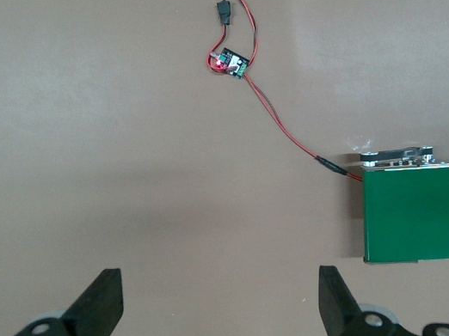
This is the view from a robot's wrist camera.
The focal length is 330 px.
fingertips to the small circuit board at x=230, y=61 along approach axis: 412mm
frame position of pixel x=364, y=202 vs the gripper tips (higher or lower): higher
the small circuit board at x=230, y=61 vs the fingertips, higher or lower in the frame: higher
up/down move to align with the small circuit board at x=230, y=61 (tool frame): 174mm up
